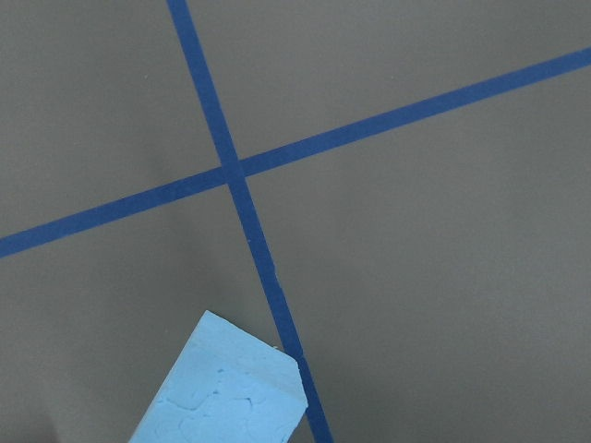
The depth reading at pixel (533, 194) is 251 mm.
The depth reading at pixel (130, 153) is 234 mm.
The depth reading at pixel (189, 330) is 239 mm.
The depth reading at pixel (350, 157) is 243 mm.
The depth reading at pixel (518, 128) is 249 mm.
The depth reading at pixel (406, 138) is 244 mm.
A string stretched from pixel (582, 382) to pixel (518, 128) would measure 157 mm.
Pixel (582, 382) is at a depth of 256 mm.
